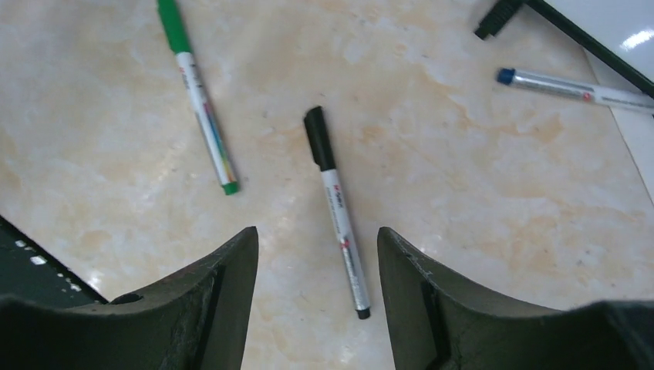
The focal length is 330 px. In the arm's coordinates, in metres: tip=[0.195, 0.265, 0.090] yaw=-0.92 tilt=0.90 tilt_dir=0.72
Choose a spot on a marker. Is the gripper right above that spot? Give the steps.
Marker: pixel (314, 119)
Spot straight below the gripper: (330, 220)
Error right in the picture ≈ -0.010 m
Error up in the picture ≈ 0.065 m
Picture right, in the arm's axes = (cos(yaw), sin(yaw)) = (cos(-0.92), sin(-0.92)) = (0.606, -0.796)
Picture up, in the arm's axes = (-sin(yaw), cos(yaw)) = (0.796, 0.606)
Move = error right × picture right + error up × picture up = -0.010 × (0.606, -0.796) + 0.065 × (0.796, 0.606) = (0.046, 0.047) m
Target = tip + move = (0.195, 0.265) + (0.046, 0.047) = (0.241, 0.312) m
Distance to move = √(0.046² + 0.047²) = 0.066 m
Lined up (within 0.02 m)? 0.066 ≥ 0.02, so no
